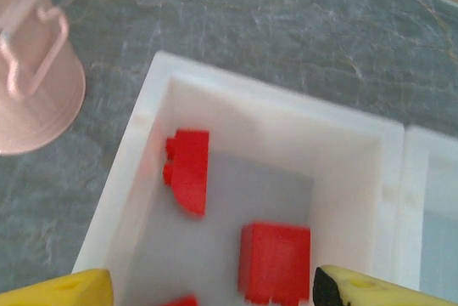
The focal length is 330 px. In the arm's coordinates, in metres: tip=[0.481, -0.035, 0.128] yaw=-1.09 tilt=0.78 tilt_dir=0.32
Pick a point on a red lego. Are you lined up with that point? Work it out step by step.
Red lego: pixel (274, 250)
Where the gripper would land, going straight down: (182, 277)
Gap right in the image ≈ 0.047 m
Gap up in the image ≈ 0.014 m
Image right, in the arm's axes = (cos(yaw), sin(yaw)) = (cos(-1.09), sin(-1.09)) = (0.462, -0.887)
Image up, in the arm's axes = (-sin(yaw), cos(yaw)) = (0.887, 0.462)
Move = gap right × image right + gap up × image up = 0.047 × (0.462, -0.887) + 0.014 × (0.887, 0.462) = (0.034, -0.035) m
Goal = tip + move = (0.481, -0.035) + (0.034, -0.035) = (0.515, -0.070) m
Length of the move = √(0.034² + (-0.035)²) = 0.049 m
Lined up (within 0.02 m)? 0.049 ≥ 0.02, so no
